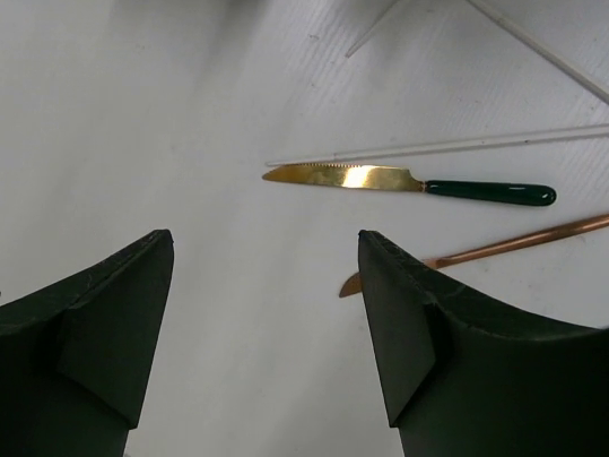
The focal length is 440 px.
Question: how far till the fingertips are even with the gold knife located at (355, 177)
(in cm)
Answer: The gold knife located at (355, 177) is 12.5 centimetres ahead.

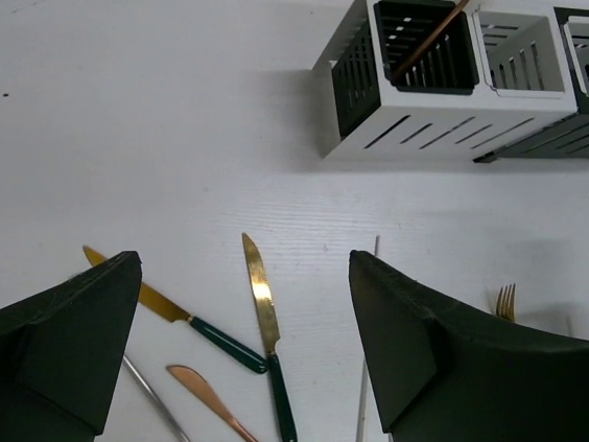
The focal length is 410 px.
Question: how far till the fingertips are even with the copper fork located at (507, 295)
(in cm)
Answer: The copper fork located at (507, 295) is 12.7 centimetres ahead.

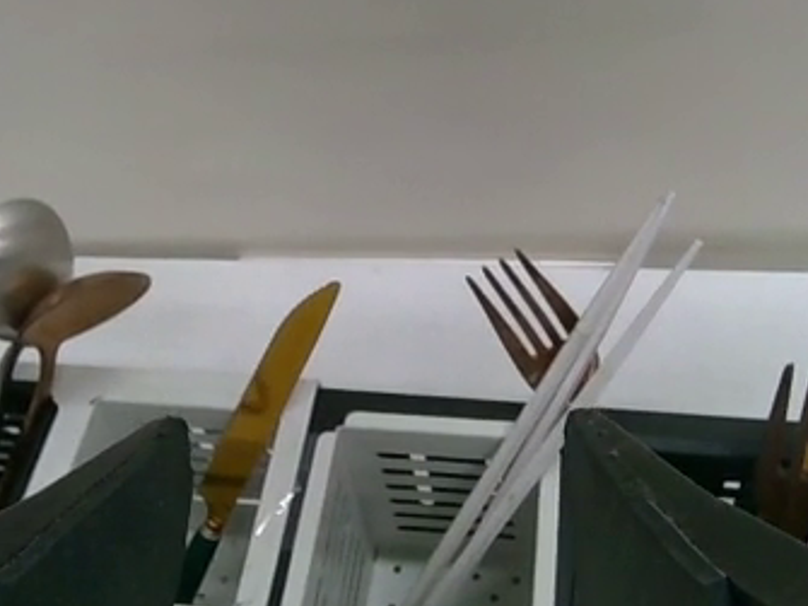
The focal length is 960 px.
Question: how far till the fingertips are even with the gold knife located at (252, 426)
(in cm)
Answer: The gold knife located at (252, 426) is 10.9 centimetres ahead.

